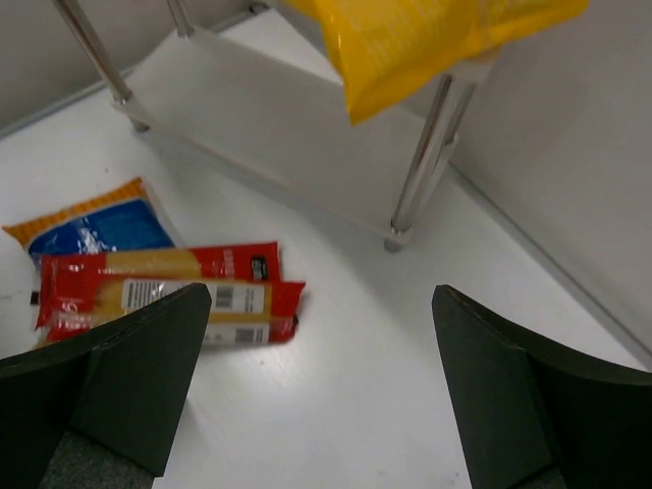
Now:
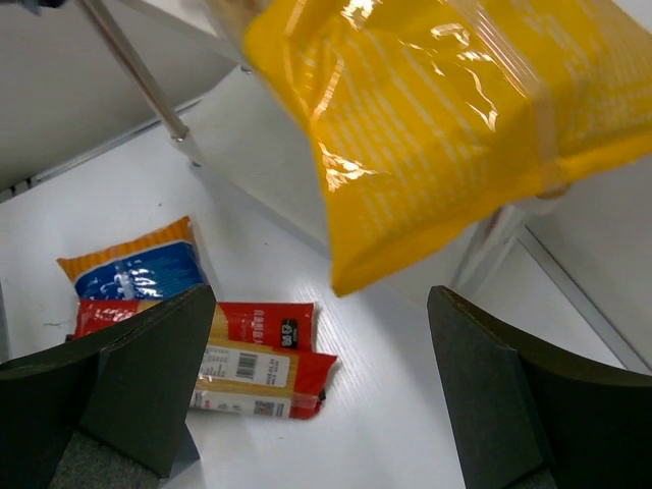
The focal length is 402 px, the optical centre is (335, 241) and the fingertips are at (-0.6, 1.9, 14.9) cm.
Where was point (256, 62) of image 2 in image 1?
out of view
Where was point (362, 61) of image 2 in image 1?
out of view
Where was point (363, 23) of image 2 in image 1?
out of view
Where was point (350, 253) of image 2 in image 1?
[361, 85]
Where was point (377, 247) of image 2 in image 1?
[378, 81]
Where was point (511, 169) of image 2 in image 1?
[461, 30]
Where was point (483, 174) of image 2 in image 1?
[444, 30]
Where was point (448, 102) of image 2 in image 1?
out of view
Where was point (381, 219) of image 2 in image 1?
[380, 59]
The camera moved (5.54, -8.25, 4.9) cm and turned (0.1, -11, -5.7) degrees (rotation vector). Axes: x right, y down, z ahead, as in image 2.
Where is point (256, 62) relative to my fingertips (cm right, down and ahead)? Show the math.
In image 1: out of view, so can't triangulate
Estimated depth ≈ 18.7 cm
Right of the camera = (x - centre x) × depth / focal length = (256 - 335) × 18.7 / 402 = -3.7 cm
Down from the camera = (y - centre y) × depth / focal length = (62 - 241) × 18.7 / 402 = -8.3 cm
Offset = (right, down, depth) - fingertips = (-3.7, -8.3, 18.7) - (-0.6, 1.9, 14.9) = (-3.1, -10.2, 3.8) cm
Would closing now pinch that exact spot? no
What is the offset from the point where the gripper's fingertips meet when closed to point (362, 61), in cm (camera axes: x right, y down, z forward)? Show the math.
In image 1: out of view, so can't triangulate
Estimated depth ≈ 16.7 cm
Right of the camera = (x - centre x) × depth / focal length = (362 - 335) × 16.7 / 402 = 1.1 cm
Down from the camera = (y - centre y) × depth / focal length = (61 - 241) × 16.7 / 402 = -7.5 cm
Offset = (right, down, depth) - fingertips = (1.1, -7.5, 16.7) - (-0.6, 1.9, 14.9) = (1.7, -9.4, 1.8) cm
Would closing now pinch that exact spot? no
